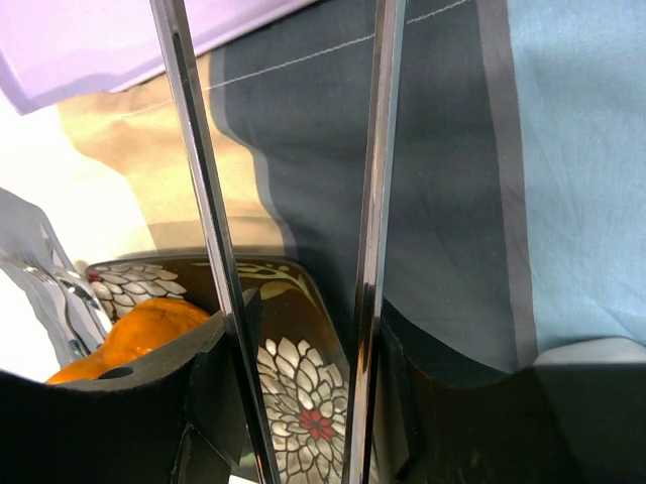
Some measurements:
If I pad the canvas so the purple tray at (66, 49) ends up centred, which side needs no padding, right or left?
right

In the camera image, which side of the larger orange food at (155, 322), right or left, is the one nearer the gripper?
right

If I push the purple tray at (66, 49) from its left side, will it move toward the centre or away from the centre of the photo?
toward the centre

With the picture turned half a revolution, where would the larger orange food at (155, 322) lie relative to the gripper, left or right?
right

